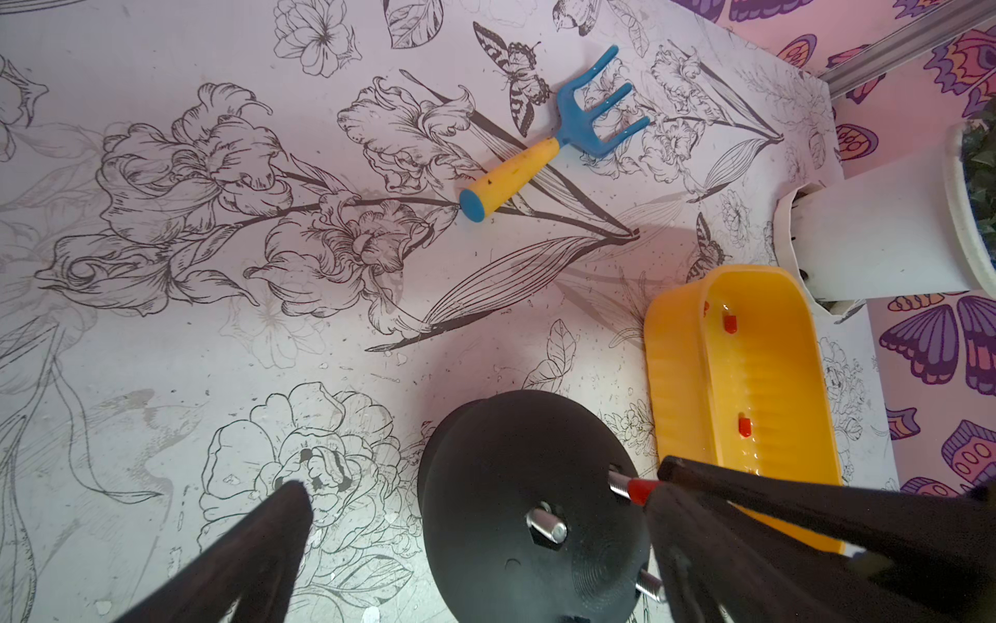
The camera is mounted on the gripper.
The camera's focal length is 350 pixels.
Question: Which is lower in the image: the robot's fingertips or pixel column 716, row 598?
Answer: pixel column 716, row 598

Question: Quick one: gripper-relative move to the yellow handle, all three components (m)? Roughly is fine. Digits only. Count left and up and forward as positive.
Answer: -0.02, 0.05, 0.21

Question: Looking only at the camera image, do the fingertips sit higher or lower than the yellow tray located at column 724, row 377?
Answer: lower

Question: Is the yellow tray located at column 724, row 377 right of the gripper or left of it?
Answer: right

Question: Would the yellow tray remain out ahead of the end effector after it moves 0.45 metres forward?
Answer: no

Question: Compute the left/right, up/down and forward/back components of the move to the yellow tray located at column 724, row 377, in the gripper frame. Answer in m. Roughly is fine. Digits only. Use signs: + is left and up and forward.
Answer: -0.26, -0.14, 0.23

